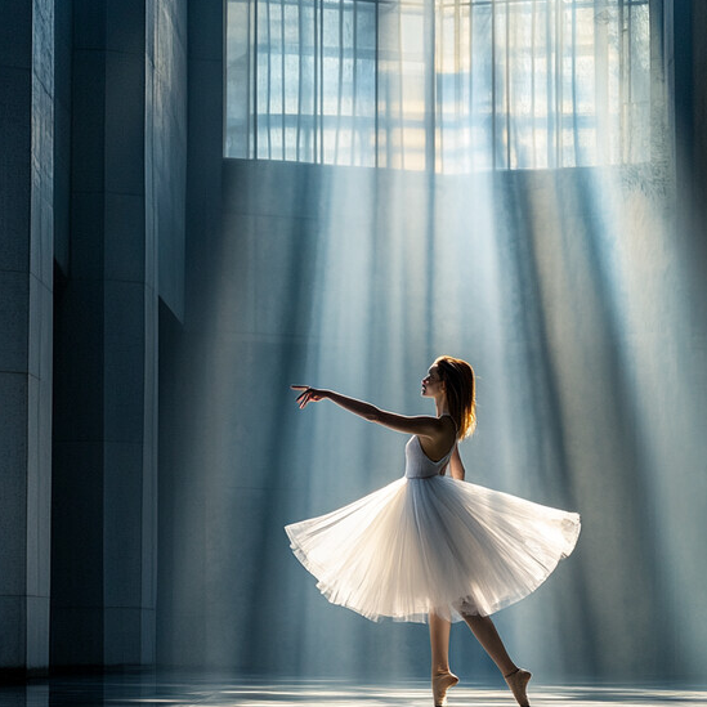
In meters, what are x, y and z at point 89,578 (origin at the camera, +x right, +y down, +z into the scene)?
(-3.10, 2.65, 17.32)

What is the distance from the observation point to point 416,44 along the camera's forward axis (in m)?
26.7

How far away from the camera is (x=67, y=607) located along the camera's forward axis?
56.6ft

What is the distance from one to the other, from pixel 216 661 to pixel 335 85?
1029 centimetres

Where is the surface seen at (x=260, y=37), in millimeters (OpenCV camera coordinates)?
(-1624, -5527, 25851)

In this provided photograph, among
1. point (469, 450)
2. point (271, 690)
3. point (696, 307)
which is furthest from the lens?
point (469, 450)

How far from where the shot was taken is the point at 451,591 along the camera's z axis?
26.0 feet

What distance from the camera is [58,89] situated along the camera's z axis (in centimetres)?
1666

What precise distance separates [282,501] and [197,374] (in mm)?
2671

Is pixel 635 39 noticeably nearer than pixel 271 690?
No

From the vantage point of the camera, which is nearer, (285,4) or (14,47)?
(14,47)

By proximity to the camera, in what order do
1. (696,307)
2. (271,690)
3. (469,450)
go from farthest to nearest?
1. (469,450)
2. (696,307)
3. (271,690)

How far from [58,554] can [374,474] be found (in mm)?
9897

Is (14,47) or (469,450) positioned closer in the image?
(14,47)

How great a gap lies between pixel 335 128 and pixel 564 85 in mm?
4137

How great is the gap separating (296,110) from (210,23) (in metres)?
2.14

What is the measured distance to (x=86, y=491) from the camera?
17.4m

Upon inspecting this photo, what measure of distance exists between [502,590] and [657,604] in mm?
17581

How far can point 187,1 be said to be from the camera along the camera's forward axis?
25028 mm

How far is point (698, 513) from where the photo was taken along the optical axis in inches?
898

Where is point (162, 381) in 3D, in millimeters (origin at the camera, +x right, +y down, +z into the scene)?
(-3258, 485, 25189)

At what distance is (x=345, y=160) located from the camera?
26430 mm

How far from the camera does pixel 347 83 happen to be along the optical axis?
86.5ft
